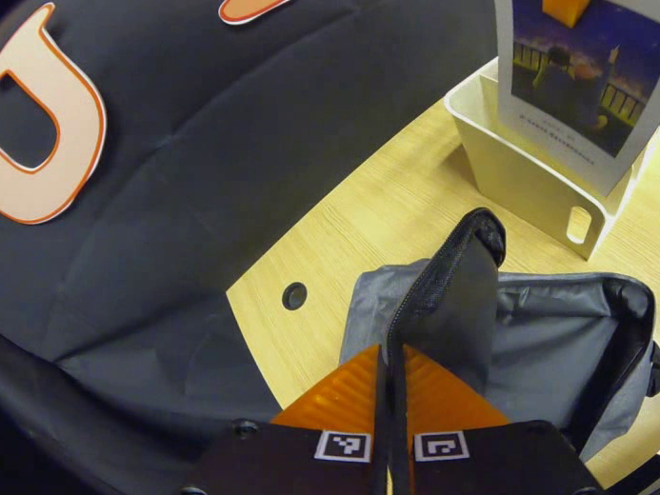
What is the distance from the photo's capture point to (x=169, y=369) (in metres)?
0.644

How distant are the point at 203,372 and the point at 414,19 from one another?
39.27 inches

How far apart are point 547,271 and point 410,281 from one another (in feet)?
0.633

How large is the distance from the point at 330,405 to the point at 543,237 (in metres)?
0.403

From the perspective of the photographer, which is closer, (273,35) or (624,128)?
(624,128)

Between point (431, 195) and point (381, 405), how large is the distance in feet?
1.487

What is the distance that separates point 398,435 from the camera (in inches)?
2.93

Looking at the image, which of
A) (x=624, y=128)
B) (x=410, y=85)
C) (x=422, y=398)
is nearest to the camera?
(x=422, y=398)

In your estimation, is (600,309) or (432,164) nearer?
(600,309)

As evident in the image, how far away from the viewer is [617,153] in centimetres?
16.5

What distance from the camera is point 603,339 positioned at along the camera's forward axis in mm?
231

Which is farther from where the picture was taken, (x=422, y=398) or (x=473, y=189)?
(x=473, y=189)

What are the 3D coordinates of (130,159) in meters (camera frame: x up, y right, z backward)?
(0.132, -0.295, -0.352)

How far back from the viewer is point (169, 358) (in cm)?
64.2

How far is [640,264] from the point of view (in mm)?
242

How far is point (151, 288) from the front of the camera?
529mm

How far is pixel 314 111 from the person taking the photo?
45.2cm

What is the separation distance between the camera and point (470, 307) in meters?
0.162

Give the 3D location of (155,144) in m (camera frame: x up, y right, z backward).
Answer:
(0.156, -0.255, -0.359)

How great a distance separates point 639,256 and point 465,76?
0.553 meters

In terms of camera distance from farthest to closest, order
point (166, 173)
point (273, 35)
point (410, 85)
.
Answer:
1. point (410, 85)
2. point (166, 173)
3. point (273, 35)

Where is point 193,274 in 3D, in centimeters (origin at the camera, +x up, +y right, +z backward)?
(-6.5, -27.7, -57.2)
